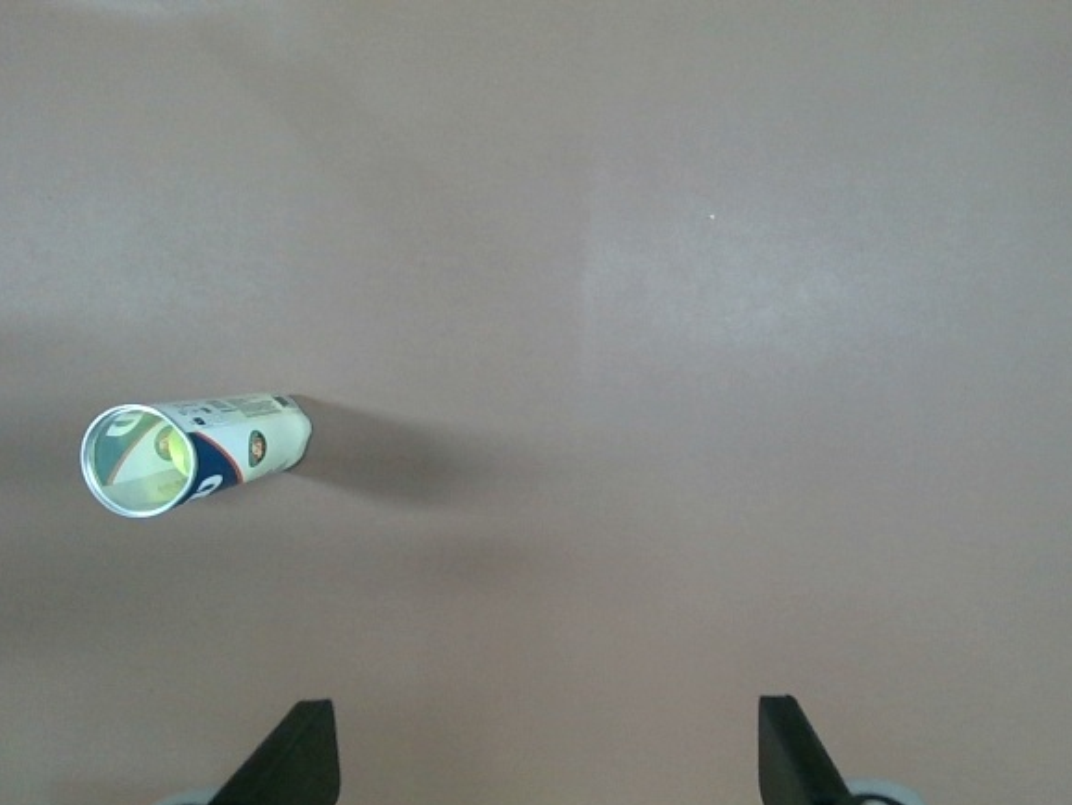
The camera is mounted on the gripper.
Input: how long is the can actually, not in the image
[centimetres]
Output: 17.9
